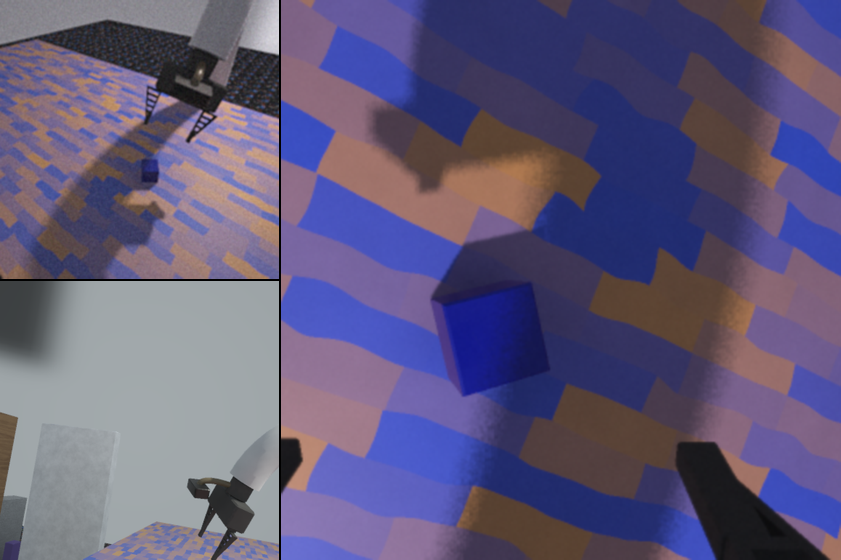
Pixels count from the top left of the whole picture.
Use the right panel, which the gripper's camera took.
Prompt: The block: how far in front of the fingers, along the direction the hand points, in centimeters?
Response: Around 10 centimeters

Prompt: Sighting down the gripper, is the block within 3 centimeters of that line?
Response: Yes

